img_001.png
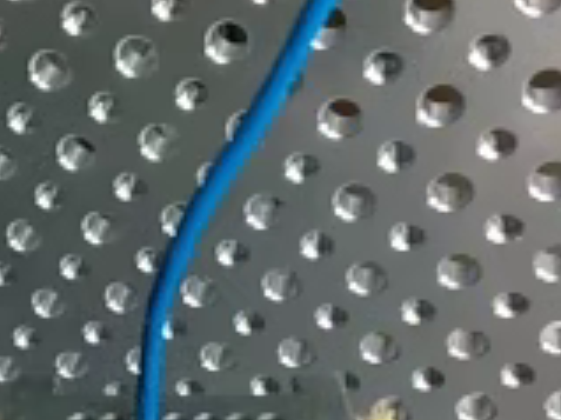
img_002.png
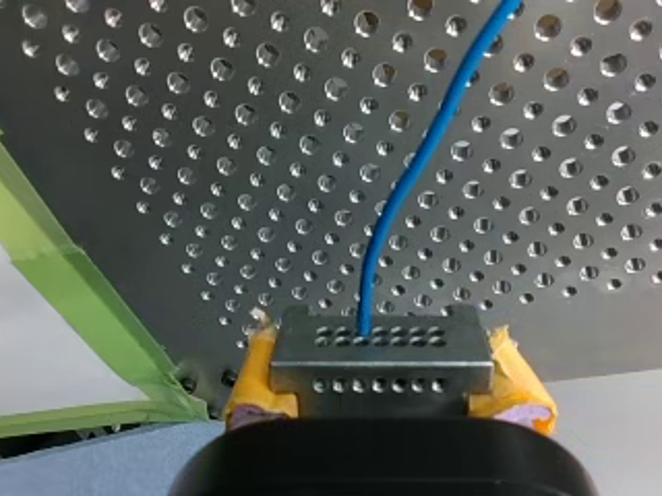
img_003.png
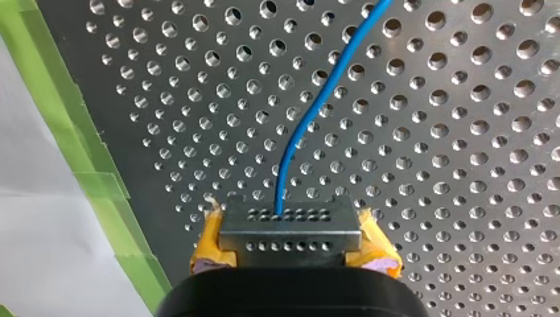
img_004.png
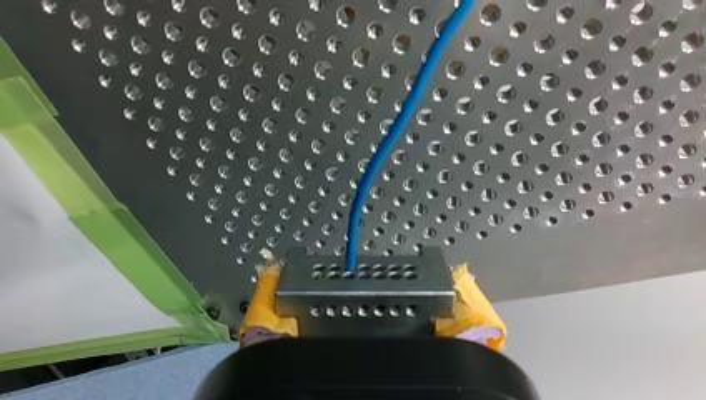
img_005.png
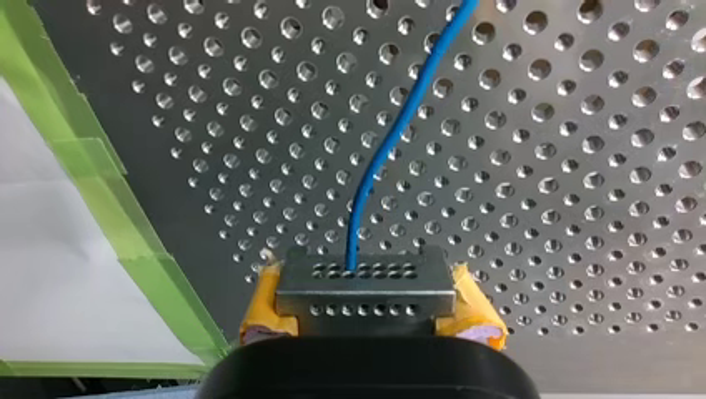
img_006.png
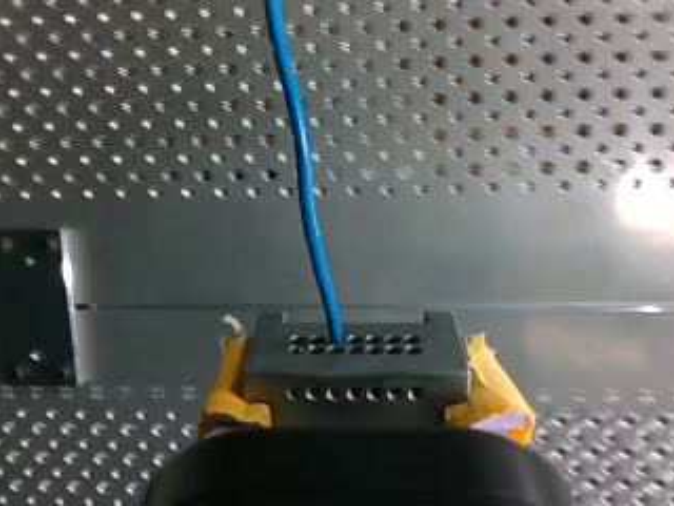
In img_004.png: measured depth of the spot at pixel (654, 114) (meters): 0.247
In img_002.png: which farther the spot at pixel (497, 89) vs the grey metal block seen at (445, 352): spot at pixel (497, 89)
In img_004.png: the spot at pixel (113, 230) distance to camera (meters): 0.338
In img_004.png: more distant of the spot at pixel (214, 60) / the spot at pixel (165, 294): spot at pixel (165, 294)
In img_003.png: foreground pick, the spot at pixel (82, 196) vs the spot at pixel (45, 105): spot at pixel (45, 105)
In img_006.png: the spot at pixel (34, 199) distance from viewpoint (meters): 0.391
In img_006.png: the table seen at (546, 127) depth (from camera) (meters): 0.363
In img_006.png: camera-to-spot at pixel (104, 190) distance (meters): 0.387
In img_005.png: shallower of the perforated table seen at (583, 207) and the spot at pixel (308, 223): perforated table seen at (583, 207)
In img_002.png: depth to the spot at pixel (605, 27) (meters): 0.216
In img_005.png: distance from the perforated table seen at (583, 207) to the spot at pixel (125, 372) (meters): 0.425
